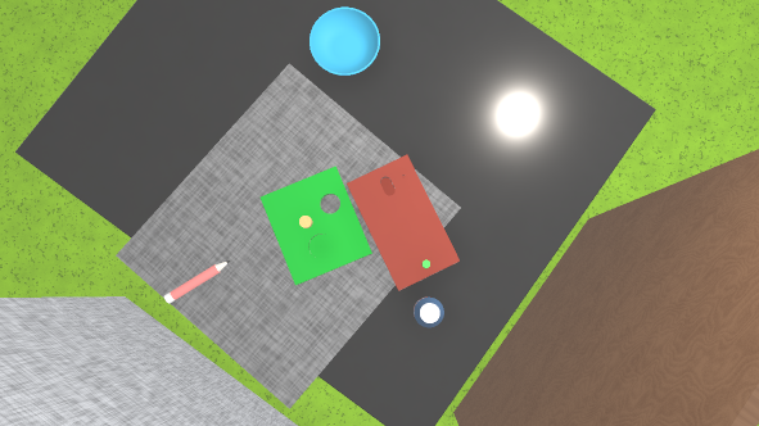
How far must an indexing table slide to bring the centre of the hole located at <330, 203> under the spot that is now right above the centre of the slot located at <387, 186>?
Approx. 100 millimetres.
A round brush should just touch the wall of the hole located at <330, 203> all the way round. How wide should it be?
Approx. 34 millimetres.
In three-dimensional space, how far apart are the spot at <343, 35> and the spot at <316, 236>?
Approx. 351 millimetres.
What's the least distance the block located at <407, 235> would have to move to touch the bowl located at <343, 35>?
Approx. 161 millimetres.
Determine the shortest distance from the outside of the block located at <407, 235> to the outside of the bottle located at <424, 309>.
Approx. 27 millimetres.
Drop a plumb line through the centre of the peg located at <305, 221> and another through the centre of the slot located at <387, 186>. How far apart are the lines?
Approx. 147 millimetres.
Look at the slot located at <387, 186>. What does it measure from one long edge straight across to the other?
Approx. 18 millimetres.
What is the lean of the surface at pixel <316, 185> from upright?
Approx. 90 degrees.
